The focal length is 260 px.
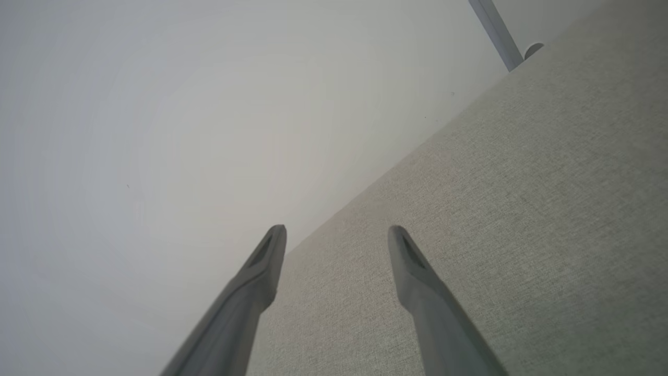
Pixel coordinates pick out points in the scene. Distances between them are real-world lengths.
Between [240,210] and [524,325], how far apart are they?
0.558 meters

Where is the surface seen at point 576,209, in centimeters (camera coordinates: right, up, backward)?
(16.0, -1.5, -16.3)

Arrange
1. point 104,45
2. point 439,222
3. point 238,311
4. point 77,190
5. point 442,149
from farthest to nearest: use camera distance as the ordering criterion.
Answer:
point 77,190
point 104,45
point 442,149
point 439,222
point 238,311

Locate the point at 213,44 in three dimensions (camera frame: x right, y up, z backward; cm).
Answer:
(-20.1, 24.1, -42.7)

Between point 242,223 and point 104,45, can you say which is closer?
point 104,45

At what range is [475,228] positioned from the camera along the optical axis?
21.1 centimetres

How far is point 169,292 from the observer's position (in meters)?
0.729

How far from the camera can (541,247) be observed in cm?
16.5

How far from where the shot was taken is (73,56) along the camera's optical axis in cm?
42.9

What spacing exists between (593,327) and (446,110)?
0.431 meters

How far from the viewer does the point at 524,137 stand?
0.751 ft

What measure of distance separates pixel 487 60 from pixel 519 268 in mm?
418

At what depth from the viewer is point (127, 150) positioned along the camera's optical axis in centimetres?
51.7

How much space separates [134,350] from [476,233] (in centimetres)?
119.3

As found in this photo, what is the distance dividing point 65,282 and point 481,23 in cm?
121.9

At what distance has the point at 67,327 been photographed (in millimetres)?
767

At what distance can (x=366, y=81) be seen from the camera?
18.21 inches

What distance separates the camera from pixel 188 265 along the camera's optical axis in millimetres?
687

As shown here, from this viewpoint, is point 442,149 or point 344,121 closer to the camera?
point 442,149

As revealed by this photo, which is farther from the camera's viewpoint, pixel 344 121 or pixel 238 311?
pixel 344 121

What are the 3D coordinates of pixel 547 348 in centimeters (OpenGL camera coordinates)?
(11.9, -8.9, -13.5)

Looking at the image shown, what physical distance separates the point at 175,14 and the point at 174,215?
1.376ft

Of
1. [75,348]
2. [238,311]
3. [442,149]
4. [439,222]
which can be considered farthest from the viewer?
[75,348]
